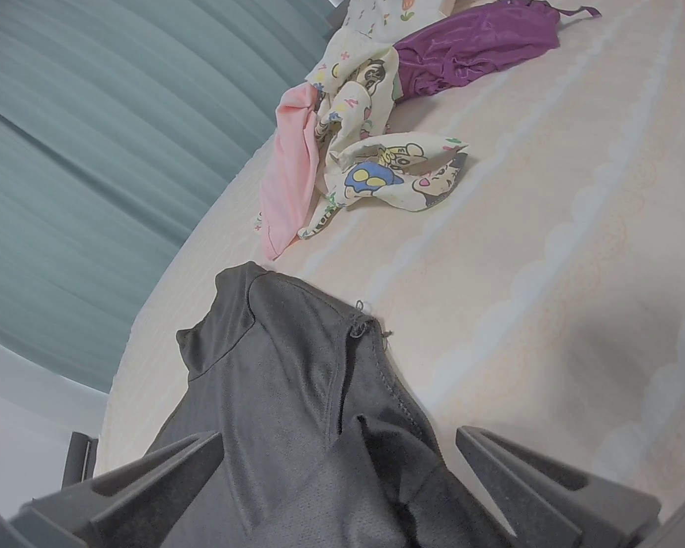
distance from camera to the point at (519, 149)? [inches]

Approximately 6.1 inches.

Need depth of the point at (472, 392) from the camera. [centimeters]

Approximately 10.0 centimeters.

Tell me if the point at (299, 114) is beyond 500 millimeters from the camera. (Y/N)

N.

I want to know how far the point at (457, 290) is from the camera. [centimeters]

Approximately 13.4 centimeters.

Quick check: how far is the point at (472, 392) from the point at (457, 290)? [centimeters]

Approximately 5.5 centimeters.

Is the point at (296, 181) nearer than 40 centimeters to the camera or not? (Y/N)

Y.

